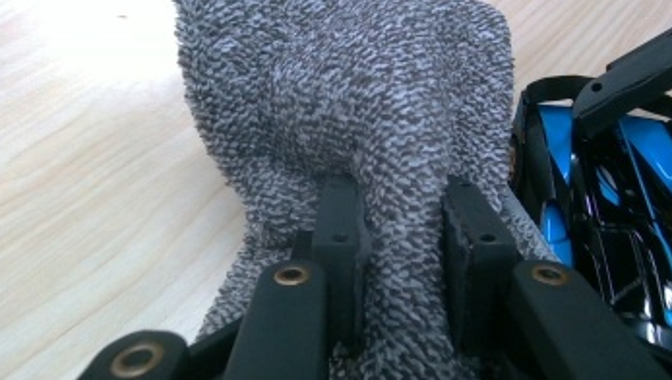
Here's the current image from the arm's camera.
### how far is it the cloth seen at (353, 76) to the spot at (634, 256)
10.4 centimetres

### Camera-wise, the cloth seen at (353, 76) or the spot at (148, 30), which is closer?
the cloth seen at (353, 76)

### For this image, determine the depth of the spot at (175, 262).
14.3 centimetres

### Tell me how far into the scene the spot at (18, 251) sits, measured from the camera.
14.2 centimetres

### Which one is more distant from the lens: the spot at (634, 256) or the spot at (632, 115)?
the spot at (632, 115)

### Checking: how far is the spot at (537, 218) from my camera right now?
13.5 centimetres

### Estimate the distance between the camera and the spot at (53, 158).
15.8 centimetres

